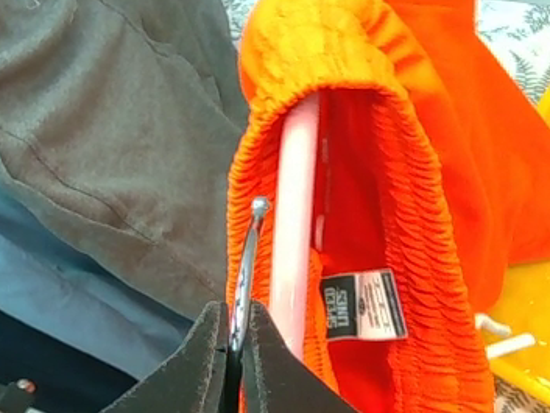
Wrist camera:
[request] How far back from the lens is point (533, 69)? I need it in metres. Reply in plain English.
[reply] Point (533, 69) has a depth from the camera of 0.649 m.
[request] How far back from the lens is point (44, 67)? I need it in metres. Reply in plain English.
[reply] Point (44, 67) has a depth from the camera of 0.386 m.
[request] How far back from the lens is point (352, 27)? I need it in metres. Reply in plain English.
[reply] Point (352, 27) has a depth from the camera of 0.212 m.
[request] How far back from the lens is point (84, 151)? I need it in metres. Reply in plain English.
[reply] Point (84, 151) has a depth from the camera of 0.403 m.
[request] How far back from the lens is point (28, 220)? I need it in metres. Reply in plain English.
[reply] Point (28, 220) has a depth from the camera of 0.412 m.
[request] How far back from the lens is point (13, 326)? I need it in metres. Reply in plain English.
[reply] Point (13, 326) has a depth from the camera of 0.463 m.
